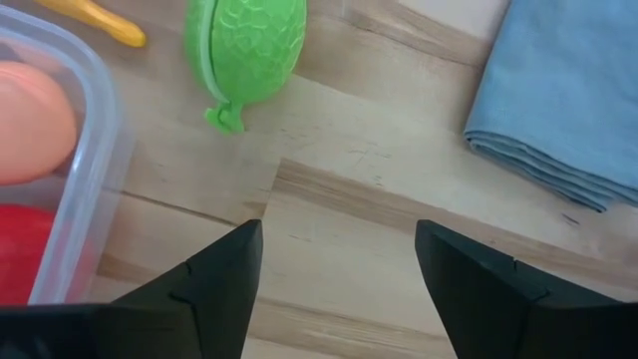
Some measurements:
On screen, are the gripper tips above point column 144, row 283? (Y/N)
Y

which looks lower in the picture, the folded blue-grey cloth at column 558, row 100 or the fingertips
the fingertips

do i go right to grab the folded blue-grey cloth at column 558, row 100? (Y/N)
Y

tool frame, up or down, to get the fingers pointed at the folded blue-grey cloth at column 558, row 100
up

